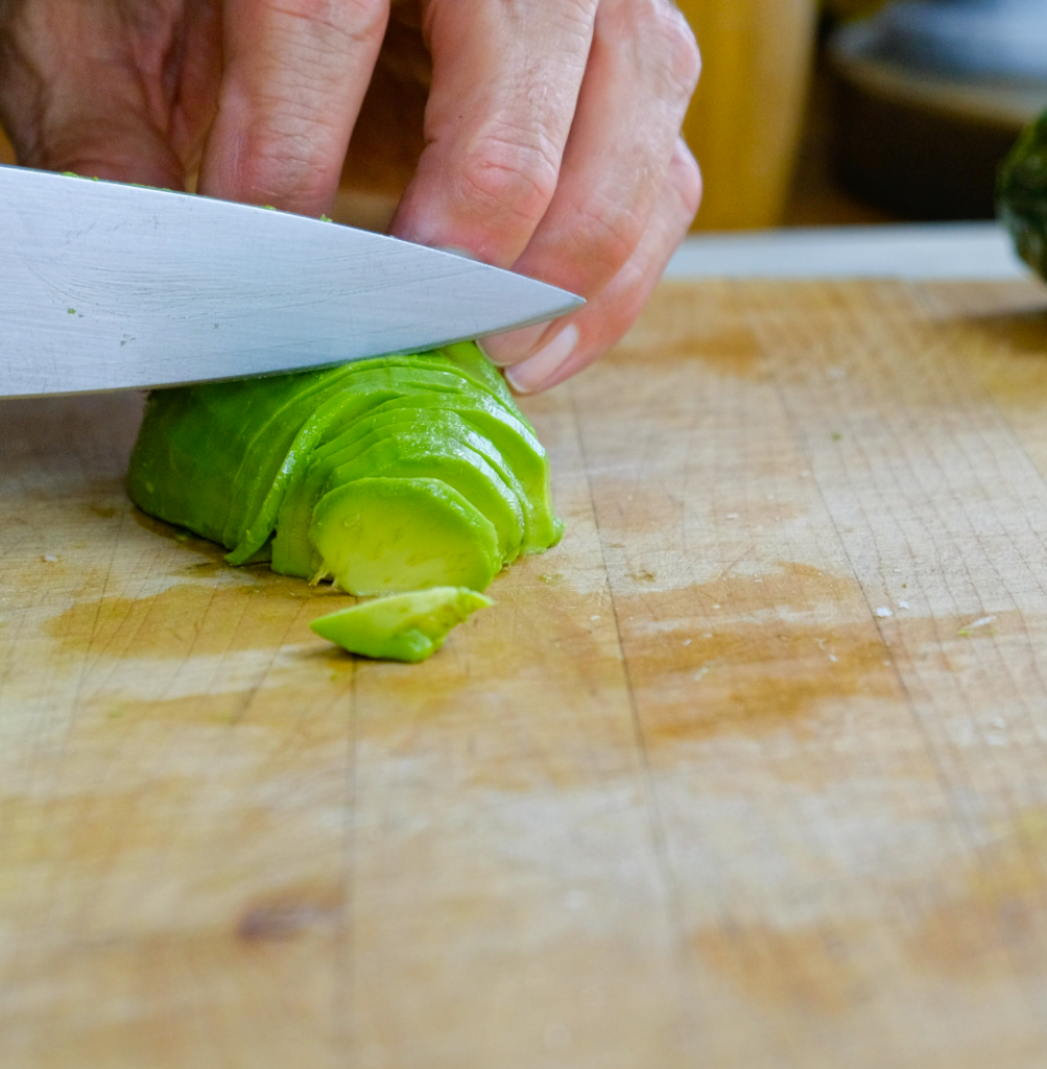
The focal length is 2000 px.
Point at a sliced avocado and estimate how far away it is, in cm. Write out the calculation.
Location: (353, 470)
Edges: (132, 459), (546, 482)
Span in pixels = √((546 − 132)² + (482 − 459)²) = 415 px
True span ≈ 7.0 cm
Depth = focal length × true span ÷ span in pixels = 2000 × 7.0 ÷ 415 = 33.7 cm
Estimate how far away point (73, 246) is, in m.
0.34
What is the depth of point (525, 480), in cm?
34.4
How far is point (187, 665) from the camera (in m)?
0.31
